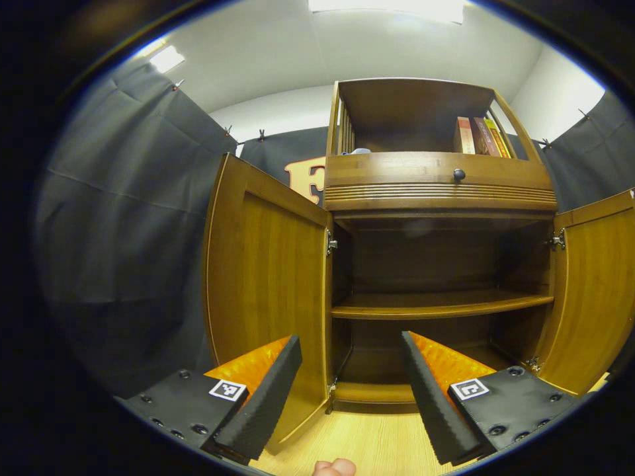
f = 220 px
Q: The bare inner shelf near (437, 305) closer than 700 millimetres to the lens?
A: Yes
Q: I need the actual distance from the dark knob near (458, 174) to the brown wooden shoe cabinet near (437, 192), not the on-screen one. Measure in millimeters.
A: Somewhere around 65 millimetres.
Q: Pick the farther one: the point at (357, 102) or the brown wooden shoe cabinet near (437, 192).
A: The point at (357, 102).
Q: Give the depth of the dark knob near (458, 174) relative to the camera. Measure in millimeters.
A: It's 336 millimetres away.
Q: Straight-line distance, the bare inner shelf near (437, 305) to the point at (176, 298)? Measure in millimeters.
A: Around 905 millimetres, point to point.
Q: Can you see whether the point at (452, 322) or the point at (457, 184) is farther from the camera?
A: The more distant is the point at (452, 322).
